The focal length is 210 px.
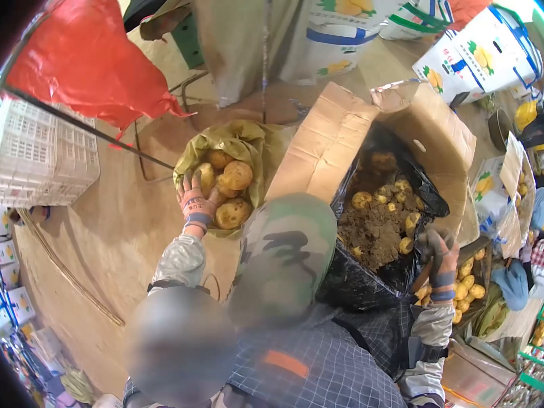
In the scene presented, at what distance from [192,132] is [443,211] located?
954 millimetres

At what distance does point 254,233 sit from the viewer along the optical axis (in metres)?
0.336

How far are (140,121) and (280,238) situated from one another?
0.888 m

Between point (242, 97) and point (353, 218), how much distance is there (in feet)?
1.900

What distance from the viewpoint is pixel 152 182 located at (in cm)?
75.4

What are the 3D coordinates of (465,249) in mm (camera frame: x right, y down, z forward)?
(879, 206, 636)

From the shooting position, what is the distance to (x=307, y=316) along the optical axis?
0.373 m

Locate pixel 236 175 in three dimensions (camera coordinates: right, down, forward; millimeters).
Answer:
(-96, -76, 562)

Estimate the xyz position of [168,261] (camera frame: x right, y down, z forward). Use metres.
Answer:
(-0.223, 0.120, 0.400)

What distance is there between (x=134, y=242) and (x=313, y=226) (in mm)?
793

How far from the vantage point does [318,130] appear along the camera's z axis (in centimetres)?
42.5

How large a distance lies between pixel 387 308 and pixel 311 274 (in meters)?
0.322

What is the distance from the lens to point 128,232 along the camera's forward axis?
0.733 m

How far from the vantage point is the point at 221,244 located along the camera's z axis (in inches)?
27.70

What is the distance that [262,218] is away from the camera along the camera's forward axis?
0.335 meters

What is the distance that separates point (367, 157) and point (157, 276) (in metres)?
0.690

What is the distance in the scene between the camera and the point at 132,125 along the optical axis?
760 mm

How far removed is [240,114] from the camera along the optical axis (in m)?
0.776
